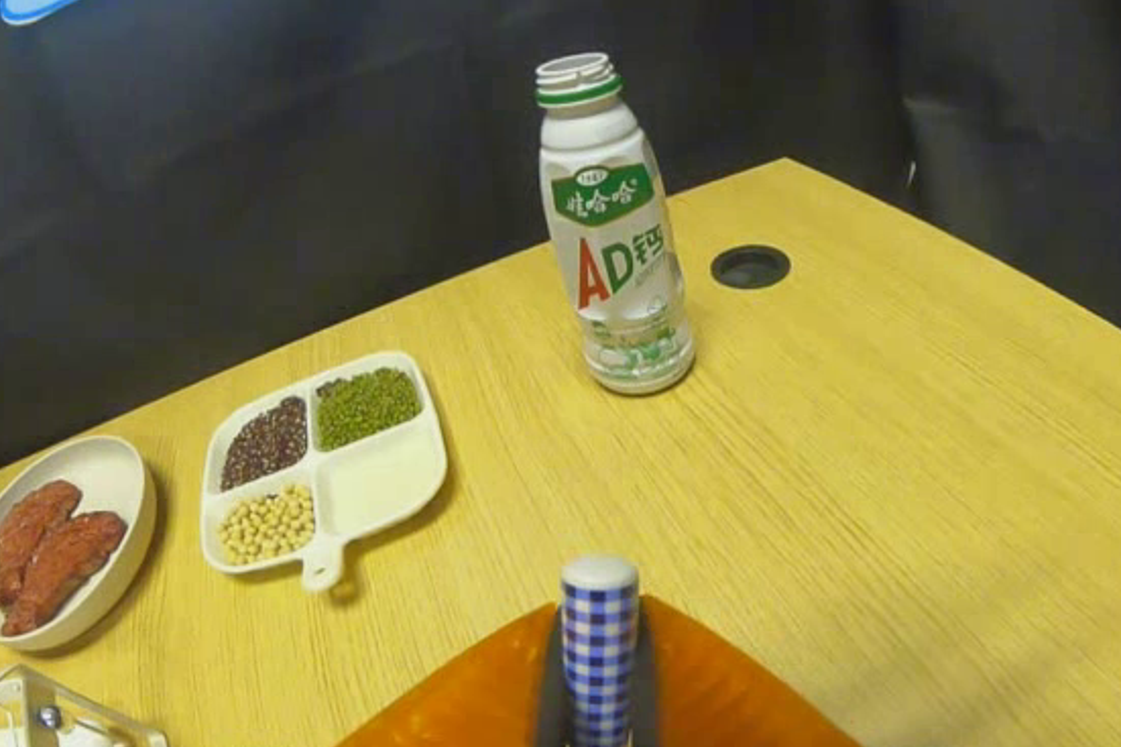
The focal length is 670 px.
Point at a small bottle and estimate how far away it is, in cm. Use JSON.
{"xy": [595, 155], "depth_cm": 26.9}
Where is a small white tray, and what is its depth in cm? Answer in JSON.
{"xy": [377, 477], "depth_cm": 32.3}
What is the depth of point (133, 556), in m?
0.29
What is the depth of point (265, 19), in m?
0.39
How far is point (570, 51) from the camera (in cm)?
50.7
